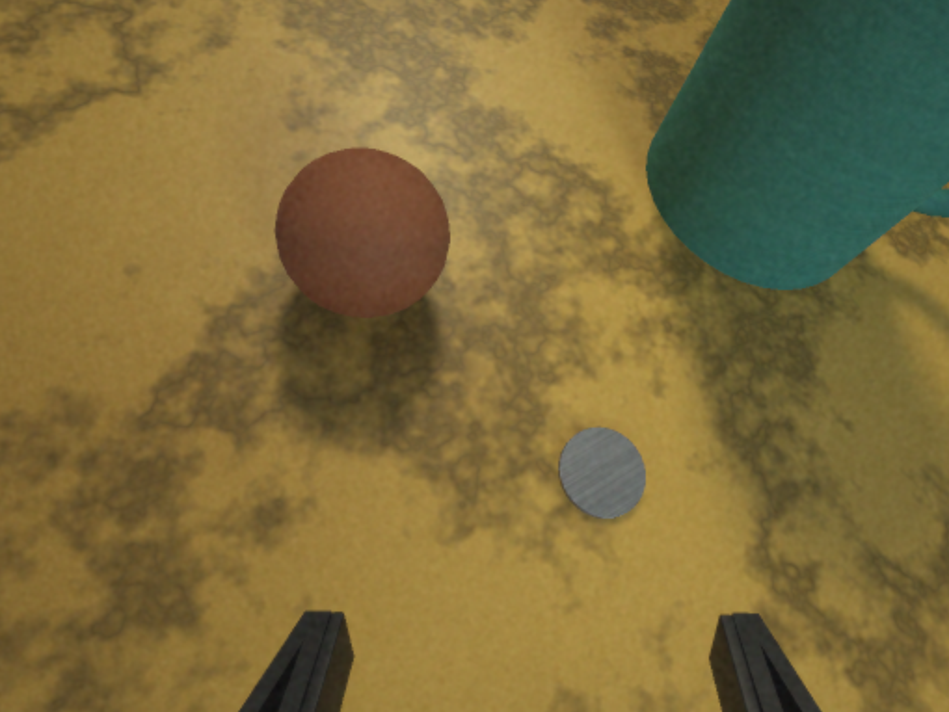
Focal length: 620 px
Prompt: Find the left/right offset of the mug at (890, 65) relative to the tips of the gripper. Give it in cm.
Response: 8.2 to the right

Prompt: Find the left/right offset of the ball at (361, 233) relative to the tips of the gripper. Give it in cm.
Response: 3.9 to the left

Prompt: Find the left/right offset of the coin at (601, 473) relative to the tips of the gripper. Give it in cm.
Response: 1.9 to the right

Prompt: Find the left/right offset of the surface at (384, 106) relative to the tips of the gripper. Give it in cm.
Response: 5.2 to the left

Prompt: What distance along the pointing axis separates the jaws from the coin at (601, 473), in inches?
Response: 2.3

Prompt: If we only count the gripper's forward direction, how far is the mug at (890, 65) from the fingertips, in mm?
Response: 85

